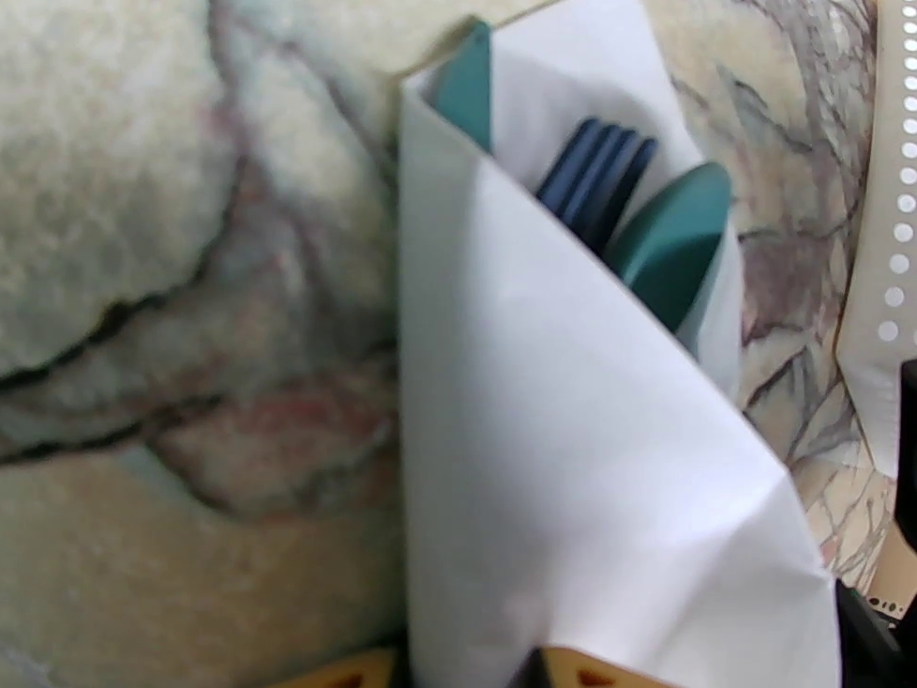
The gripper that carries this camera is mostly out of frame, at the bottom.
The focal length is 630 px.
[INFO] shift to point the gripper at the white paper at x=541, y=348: 14 mm right; 49 mm up
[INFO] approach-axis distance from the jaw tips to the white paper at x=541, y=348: 7 mm
